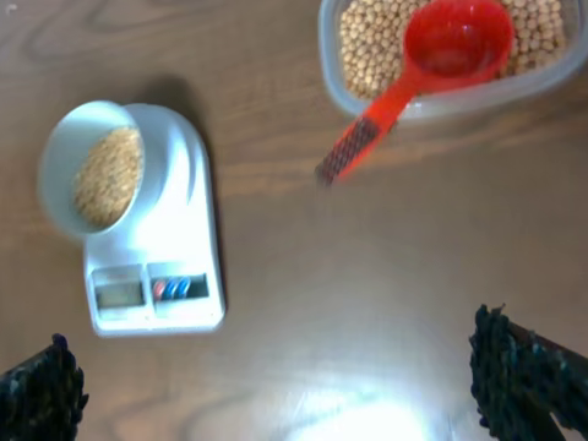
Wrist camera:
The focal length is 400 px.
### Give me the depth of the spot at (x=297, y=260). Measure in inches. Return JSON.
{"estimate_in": 14.0}

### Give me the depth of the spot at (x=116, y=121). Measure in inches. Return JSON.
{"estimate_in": 13.8}

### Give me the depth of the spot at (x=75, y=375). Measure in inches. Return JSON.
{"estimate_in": 3.7}

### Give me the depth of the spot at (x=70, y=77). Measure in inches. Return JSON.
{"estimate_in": 18.0}

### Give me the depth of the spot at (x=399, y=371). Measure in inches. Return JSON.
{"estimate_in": 12.7}

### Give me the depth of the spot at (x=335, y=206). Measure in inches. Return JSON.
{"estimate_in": 13.7}

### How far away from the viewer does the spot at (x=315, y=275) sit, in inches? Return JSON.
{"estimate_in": 13.7}

